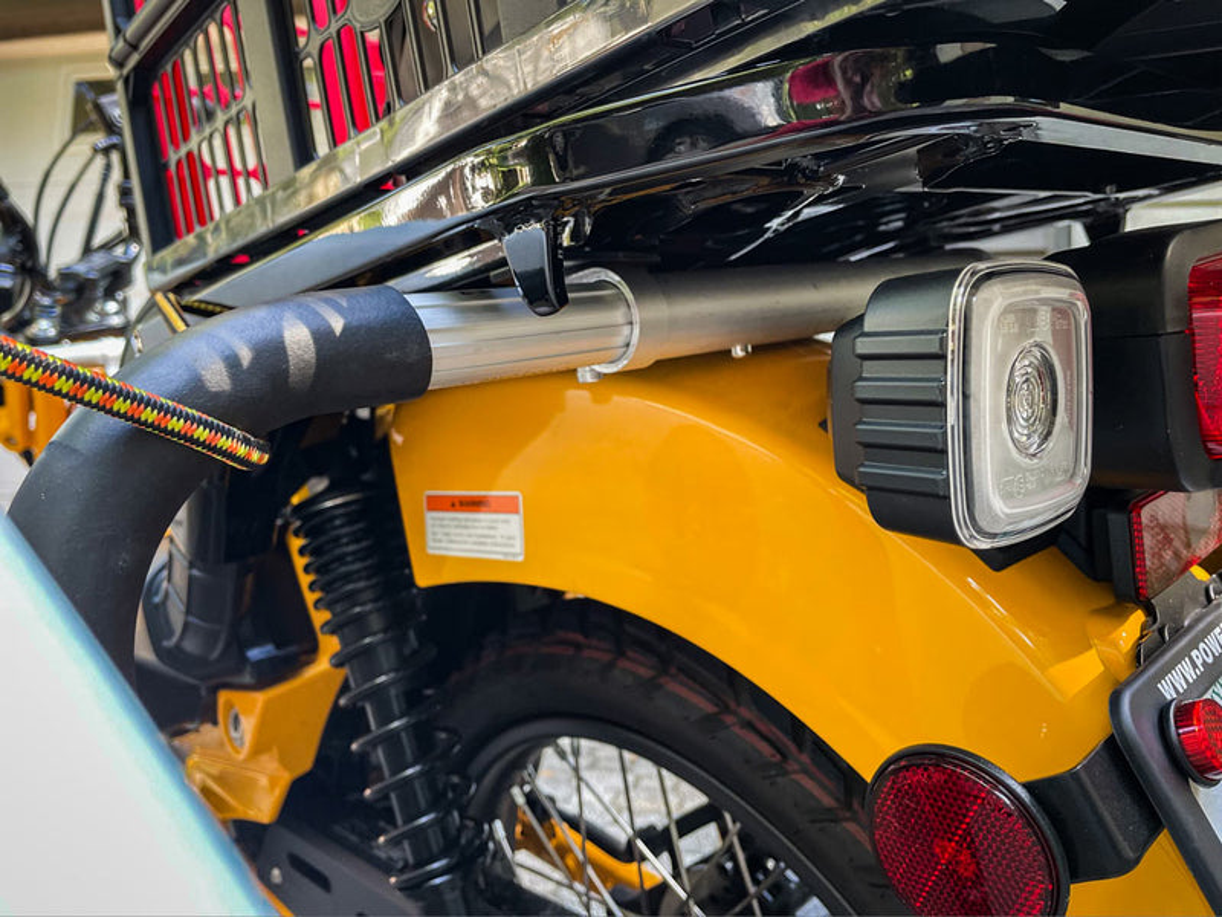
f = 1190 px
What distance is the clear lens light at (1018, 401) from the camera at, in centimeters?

approximately 38.7cm

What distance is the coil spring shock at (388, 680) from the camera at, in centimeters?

approximately 56.1cm

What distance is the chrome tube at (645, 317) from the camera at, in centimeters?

approximately 44.9cm

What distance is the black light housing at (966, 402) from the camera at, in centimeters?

approximately 36.6cm

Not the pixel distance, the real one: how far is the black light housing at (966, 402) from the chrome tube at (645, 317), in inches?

approximately 5.2in

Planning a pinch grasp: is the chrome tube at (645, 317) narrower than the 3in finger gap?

yes

